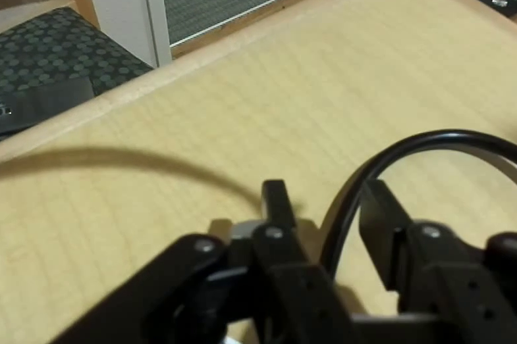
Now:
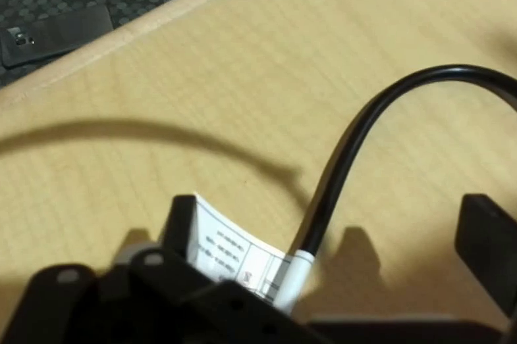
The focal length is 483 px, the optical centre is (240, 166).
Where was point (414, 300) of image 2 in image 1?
out of view
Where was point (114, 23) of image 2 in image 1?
[96, 94]
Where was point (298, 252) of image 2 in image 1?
out of view
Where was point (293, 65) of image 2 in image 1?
[289, 139]
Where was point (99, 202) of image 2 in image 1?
[60, 299]
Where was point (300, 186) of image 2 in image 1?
hidden
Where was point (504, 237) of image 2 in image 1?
on the gripper
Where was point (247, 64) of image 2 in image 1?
[239, 137]
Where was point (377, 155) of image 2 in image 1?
hidden
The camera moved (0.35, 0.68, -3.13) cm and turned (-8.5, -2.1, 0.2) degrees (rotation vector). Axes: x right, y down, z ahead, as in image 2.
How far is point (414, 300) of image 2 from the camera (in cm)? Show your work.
Match in image 1: out of view, so can't triangulate
Estimated depth ≈ 20.4 cm
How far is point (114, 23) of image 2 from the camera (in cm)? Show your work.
Match in image 1: (96, 94)
Lens distortion: small
With the camera's turn undone = (96, 94) rotated by (8.5, 2.1, -0.2) degrees = (110, 20)
Disparity in x = 110 − 114 = -4 px, too small to triangulate
Estimated depth ≈ 65.7 cm
